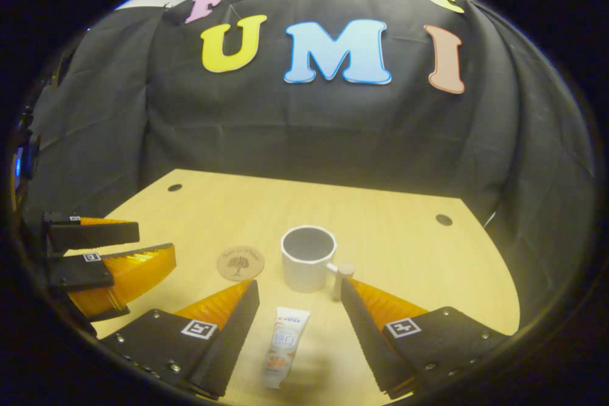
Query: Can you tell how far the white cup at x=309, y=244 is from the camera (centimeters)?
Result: The depth is 29.0 centimeters.
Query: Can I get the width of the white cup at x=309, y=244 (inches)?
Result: Around 2.4 inches, I'd say.
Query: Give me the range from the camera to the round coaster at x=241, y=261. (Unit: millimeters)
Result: Looks like 314 millimeters.
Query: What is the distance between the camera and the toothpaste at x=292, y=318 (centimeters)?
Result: Depth: 21.8 centimeters.
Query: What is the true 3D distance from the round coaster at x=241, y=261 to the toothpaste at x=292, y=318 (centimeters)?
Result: 14.7 centimeters or so.
